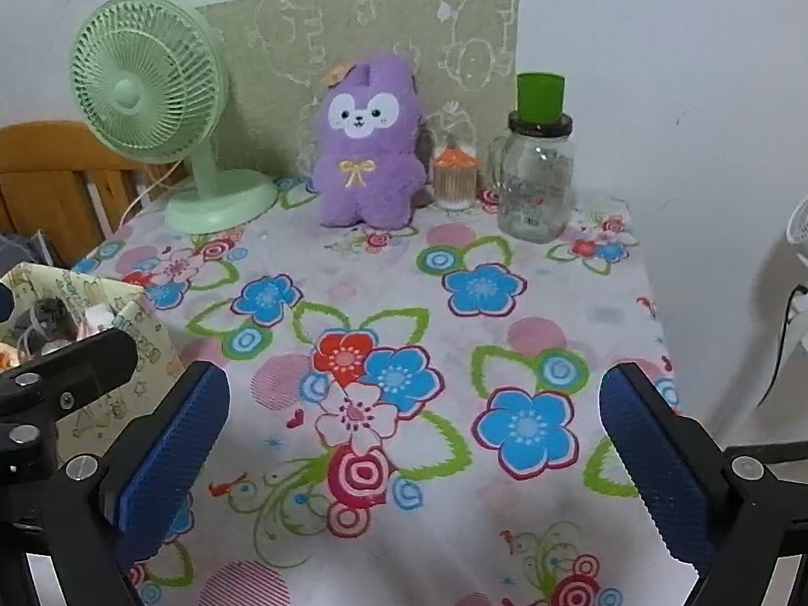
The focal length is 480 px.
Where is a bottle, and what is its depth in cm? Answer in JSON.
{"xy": [530, 163], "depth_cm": 49.4}
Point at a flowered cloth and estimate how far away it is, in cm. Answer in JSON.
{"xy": [414, 515], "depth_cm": 26.6}
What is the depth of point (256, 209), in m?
0.62
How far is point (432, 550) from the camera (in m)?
0.24
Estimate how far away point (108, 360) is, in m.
0.12
